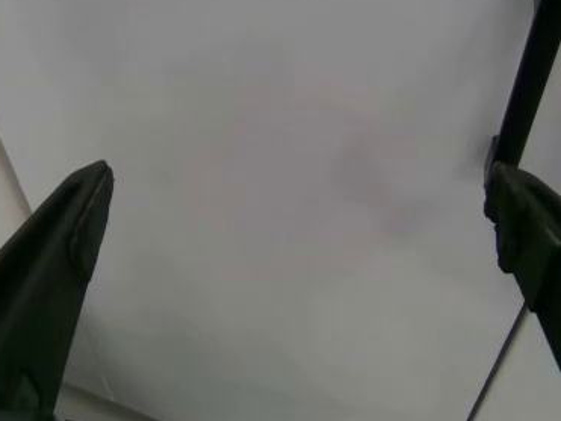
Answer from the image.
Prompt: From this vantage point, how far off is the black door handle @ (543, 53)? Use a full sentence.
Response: From the lens, the black door handle @ (543, 53) is about 19 centimeters away.

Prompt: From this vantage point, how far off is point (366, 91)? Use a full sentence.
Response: From the lens, point (366, 91) is about 25 centimeters away.

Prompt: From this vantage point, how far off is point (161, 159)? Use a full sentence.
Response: From the lens, point (161, 159) is about 33 centimeters away.

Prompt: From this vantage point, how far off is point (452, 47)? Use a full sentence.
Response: From the lens, point (452, 47) is about 22 centimeters away.

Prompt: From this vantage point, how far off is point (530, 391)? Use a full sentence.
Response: From the lens, point (530, 391) is about 34 centimeters away.

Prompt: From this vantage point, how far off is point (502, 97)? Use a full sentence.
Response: From the lens, point (502, 97) is about 23 centimeters away.

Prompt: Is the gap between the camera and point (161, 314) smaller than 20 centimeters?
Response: no

